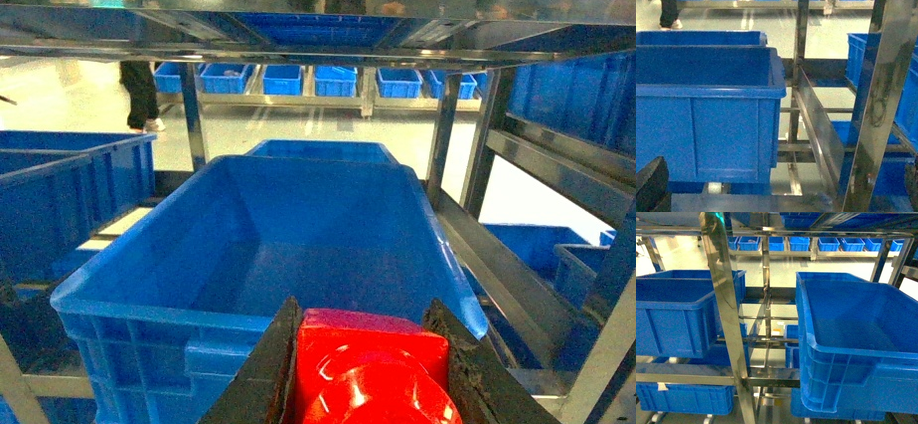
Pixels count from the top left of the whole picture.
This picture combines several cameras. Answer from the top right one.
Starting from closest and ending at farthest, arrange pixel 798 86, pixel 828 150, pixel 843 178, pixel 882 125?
1. pixel 882 125
2. pixel 843 178
3. pixel 828 150
4. pixel 798 86

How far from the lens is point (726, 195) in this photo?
46.7 centimetres

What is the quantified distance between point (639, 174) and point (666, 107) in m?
0.360

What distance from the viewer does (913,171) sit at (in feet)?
0.331

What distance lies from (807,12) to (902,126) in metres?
0.536

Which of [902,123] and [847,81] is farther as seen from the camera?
[847,81]

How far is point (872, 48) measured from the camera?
0.321 meters

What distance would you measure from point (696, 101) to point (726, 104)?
1.71 inches

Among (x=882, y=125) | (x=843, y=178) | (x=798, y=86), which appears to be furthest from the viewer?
(x=798, y=86)

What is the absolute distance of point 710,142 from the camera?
458 millimetres

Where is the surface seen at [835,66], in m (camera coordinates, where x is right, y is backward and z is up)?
(0.221, -1.129, 0.151)

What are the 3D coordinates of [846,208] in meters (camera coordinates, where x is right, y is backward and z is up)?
(0.098, -0.431, -0.146)

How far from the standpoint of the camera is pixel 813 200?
46.5cm

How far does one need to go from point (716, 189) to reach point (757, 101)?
0.554 ft

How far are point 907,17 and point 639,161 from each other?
0.428 meters

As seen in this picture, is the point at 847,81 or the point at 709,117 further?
the point at 847,81

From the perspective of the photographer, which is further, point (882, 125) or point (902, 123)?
point (902, 123)

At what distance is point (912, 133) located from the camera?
0.594m

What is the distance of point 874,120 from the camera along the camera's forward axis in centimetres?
35.2

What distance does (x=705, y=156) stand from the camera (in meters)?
0.469

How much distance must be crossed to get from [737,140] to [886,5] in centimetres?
28.1

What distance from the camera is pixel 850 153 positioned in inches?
15.59

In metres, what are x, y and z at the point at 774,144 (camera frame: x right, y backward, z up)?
(-0.004, -0.481, -0.062)
